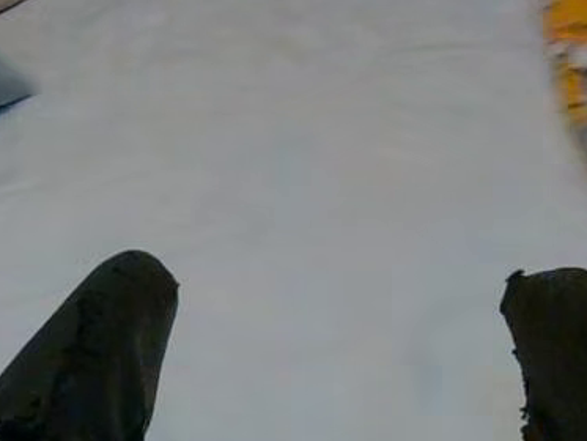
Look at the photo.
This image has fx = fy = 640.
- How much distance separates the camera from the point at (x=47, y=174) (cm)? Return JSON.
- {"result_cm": 53.3}
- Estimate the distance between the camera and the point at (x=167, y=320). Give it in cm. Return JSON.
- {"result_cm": 10.1}
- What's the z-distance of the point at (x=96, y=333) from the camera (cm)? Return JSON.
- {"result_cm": 7.7}
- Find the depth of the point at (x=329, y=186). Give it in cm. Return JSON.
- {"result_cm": 49.4}
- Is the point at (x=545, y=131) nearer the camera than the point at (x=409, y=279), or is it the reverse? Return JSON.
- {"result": "point at (x=409, y=279)"}
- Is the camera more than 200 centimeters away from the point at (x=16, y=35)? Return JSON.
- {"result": false}
